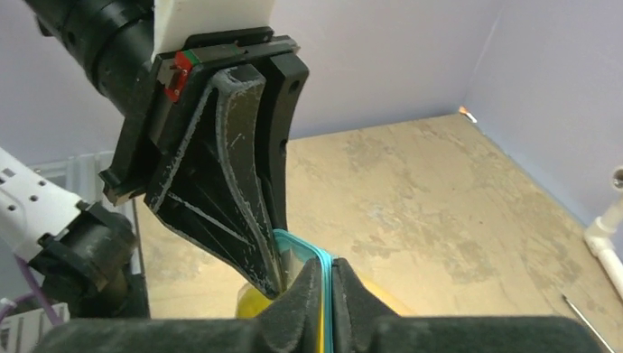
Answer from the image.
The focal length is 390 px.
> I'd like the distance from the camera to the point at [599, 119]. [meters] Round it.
About 0.64 m.
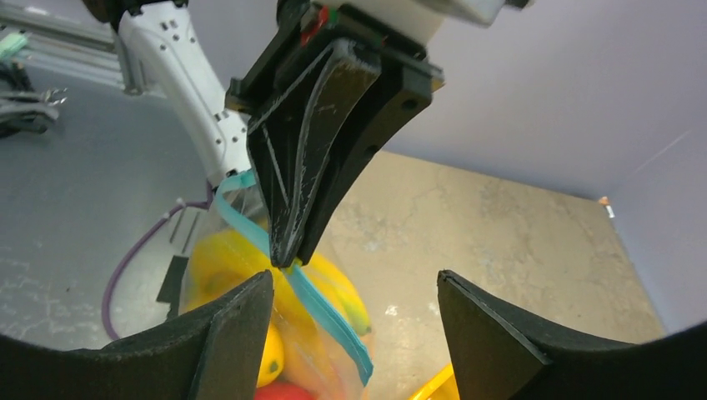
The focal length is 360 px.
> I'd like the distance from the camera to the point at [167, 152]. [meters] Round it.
About 0.58 m.
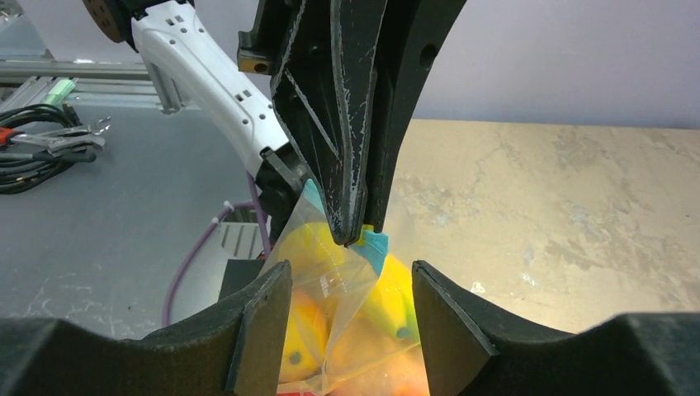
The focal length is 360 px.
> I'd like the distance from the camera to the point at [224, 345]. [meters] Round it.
About 0.07 m.
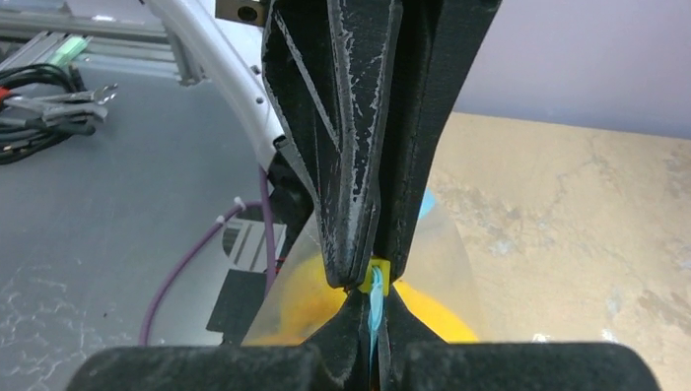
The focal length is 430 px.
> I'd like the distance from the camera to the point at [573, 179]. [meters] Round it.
About 0.52 m.
